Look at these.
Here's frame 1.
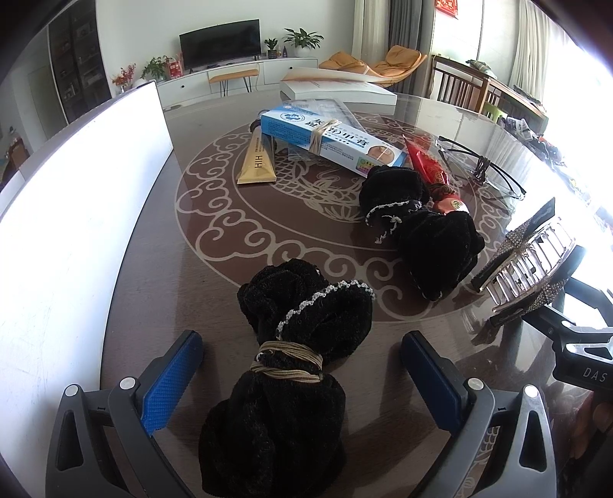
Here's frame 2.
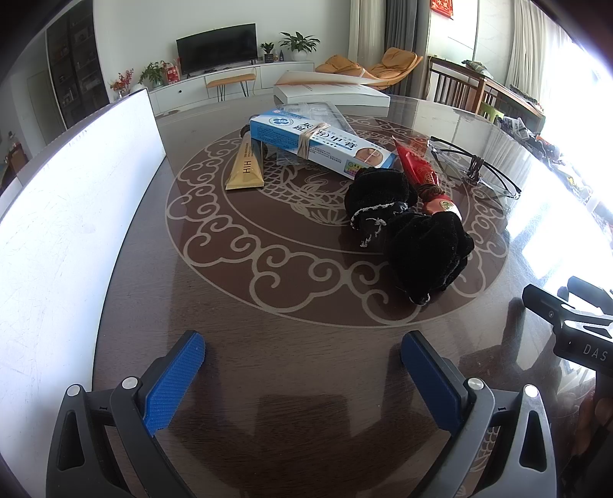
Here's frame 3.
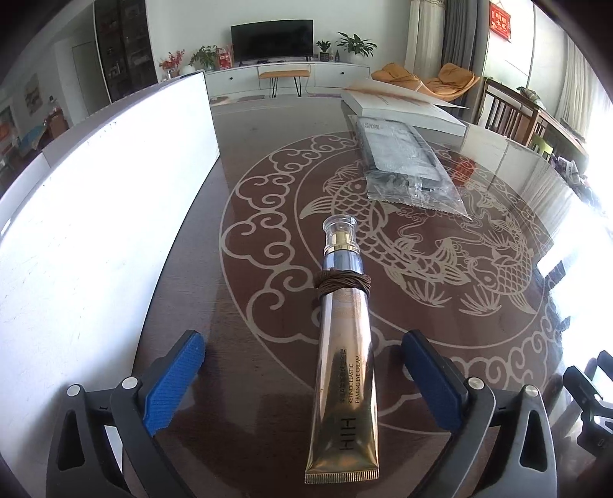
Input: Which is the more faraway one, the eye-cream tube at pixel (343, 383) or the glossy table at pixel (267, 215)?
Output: The glossy table.
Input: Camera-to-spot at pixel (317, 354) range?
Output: 11.2 centimeters.
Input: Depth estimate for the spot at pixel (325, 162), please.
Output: 21.7 centimeters.
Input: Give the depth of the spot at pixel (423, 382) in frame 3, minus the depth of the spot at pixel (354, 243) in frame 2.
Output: -7.4 centimeters.
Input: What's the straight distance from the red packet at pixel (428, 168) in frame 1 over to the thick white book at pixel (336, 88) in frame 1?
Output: 29.4 centimeters.
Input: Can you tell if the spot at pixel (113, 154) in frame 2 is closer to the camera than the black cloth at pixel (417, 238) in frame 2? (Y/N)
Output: N.
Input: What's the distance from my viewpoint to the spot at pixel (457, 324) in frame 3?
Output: 11.7 centimeters.
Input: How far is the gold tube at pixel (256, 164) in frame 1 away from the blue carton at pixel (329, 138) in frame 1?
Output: 6.9 centimeters.
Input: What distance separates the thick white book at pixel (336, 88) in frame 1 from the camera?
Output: 33.8 centimeters.
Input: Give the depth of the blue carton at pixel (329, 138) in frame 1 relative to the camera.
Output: 18.3 centimeters.
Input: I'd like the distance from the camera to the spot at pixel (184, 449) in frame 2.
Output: 8.0 centimeters.
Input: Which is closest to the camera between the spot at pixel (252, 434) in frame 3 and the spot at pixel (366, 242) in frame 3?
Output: The spot at pixel (252, 434) in frame 3.
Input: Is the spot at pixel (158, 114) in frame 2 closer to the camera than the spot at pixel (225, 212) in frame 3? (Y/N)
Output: N.
